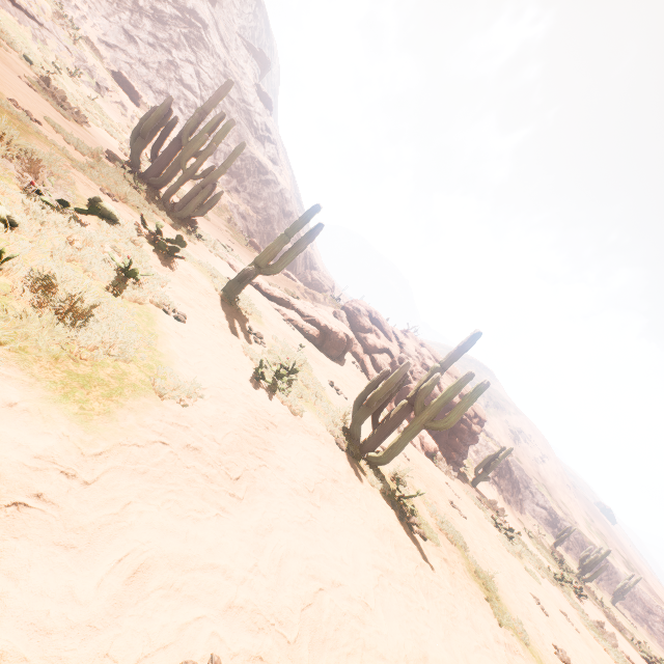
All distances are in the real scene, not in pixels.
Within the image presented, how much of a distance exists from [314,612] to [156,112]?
1612 centimetres

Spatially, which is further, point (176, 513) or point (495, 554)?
point (495, 554)

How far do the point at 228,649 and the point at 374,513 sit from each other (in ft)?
12.7

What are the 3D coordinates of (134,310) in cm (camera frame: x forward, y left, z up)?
(438, 261, 28)

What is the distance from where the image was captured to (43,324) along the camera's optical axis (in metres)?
2.84

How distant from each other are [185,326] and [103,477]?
11.4 ft

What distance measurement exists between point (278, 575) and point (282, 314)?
39.2ft

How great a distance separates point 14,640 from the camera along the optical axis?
4.56 ft

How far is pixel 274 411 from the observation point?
554cm

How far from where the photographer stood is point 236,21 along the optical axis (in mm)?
60625

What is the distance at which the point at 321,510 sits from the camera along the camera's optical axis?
4207 millimetres

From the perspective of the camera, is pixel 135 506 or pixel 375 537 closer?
pixel 135 506

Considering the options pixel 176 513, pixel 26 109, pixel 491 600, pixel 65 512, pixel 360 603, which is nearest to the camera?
pixel 65 512

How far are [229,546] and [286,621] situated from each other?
27.4 inches

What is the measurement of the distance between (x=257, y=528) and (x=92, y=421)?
67.1 inches

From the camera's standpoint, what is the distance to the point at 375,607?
3498 mm

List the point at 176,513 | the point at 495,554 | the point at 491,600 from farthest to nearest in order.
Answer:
1. the point at 495,554
2. the point at 491,600
3. the point at 176,513

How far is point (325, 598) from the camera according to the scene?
3.04 meters

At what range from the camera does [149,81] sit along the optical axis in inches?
1363

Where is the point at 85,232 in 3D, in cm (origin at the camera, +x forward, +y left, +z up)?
(502, 373, 150)

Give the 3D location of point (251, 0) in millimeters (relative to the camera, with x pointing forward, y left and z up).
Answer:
(65375, 15833, 65273)

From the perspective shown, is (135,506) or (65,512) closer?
(65,512)

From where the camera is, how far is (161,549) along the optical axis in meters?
2.20
